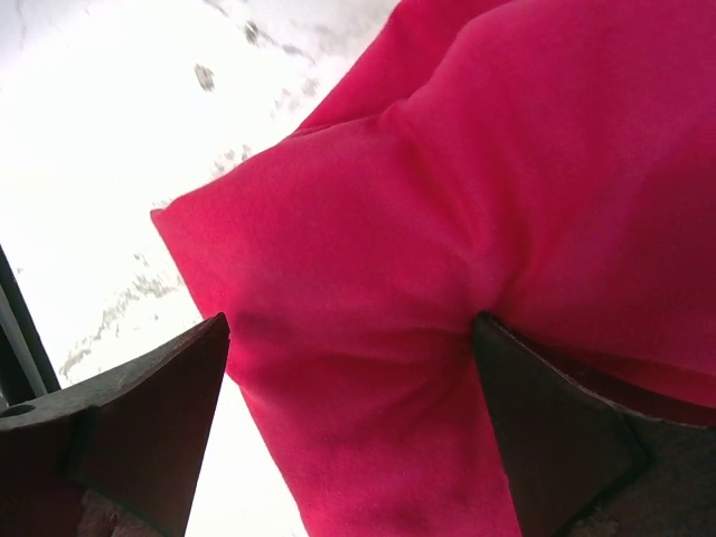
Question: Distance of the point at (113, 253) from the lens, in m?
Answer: ~0.195 metres

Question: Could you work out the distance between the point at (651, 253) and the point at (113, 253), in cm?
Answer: ~20.3 centimetres

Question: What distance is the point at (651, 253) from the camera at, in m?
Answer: ~0.112 metres

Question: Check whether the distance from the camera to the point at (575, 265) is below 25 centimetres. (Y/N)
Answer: Y

